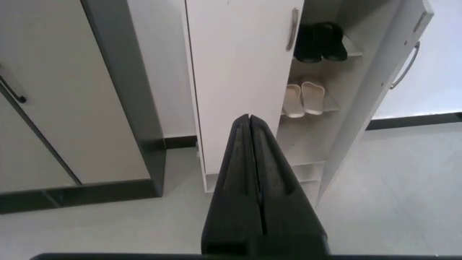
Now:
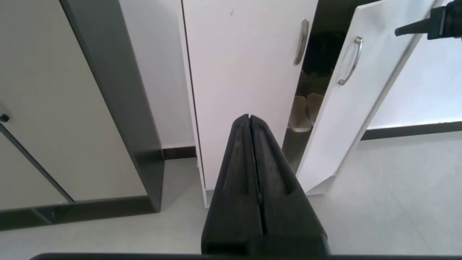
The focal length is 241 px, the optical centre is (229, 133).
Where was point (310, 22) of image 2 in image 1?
[299, 10]
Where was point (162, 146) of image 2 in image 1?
[164, 136]
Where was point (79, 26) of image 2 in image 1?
[91, 13]
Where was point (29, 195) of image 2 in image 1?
[41, 177]
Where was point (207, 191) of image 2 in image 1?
[207, 176]
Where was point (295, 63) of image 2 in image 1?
[287, 49]
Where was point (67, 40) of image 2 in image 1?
[81, 26]
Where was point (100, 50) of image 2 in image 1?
[109, 37]
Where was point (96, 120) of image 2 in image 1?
[104, 103]
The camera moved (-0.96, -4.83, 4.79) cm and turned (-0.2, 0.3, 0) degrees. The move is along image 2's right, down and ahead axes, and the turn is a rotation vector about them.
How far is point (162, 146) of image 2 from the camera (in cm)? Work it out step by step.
Match in image 1: (164, 136)
Lens distortion: small
Corrected for the turn = (164, 136) rotated by (0.2, -0.3, 0) degrees = (163, 135)
Parallax in y = 135 - 146 = -11 px
Pixels from centre = 135 - 133 = 2 px
Depth = (focal length * move down - pixels from centre * move ahead) / parallax = (241 * (-4.83) - 2 * 4.79) / (-11) = (-1164.03 - 9.58) / (-11) = -1173.61 / (-11) = 106.7 cm
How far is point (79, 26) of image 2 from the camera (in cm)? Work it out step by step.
Match in image 1: (91, 13)
Lens distortion: small
Corrected for the turn = (91, 13) rotated by (0.2, -0.3, 0) degrees = (89, 12)
Parallax in y = 12 - 26 = -14 px
Pixels from centre = 12 - 133 = -121 px
Depth = (focal length * move down - pixels from centre * move ahead) / parallax = (241 * (-4.83) - (-121) * 4.79) / (-14) = (-1164.03 - (-579.59)) / (-14) = -584.44 / (-14) = 41.7 cm
